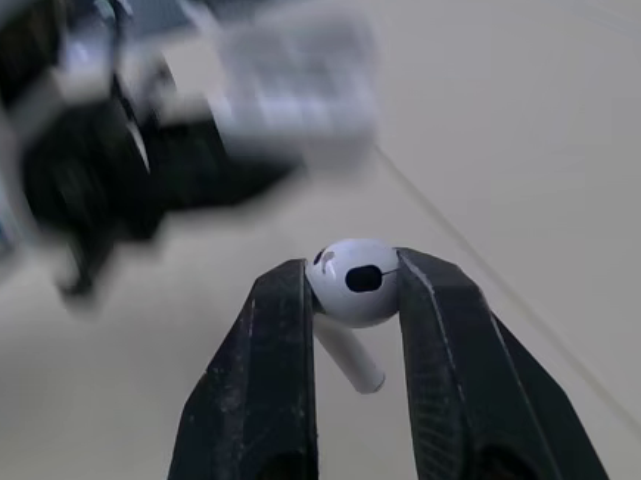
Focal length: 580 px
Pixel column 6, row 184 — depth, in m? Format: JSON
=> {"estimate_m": 0.212}
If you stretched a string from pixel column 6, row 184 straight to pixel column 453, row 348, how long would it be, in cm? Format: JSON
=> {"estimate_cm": 19.9}
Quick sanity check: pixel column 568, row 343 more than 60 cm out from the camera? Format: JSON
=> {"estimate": false}
